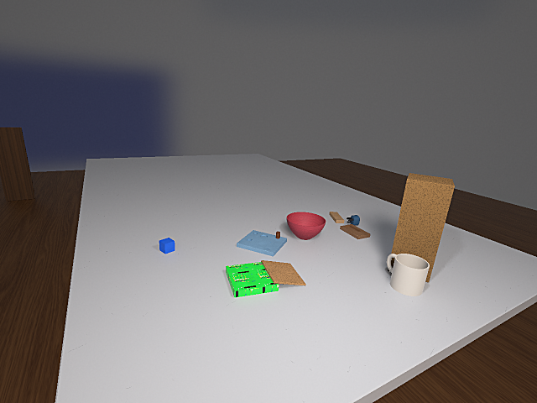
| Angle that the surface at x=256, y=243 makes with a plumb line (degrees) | 88 |
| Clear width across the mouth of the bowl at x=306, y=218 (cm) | 11.5 |
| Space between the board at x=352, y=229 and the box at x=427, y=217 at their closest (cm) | 12.5 |
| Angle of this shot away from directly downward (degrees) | 72 |
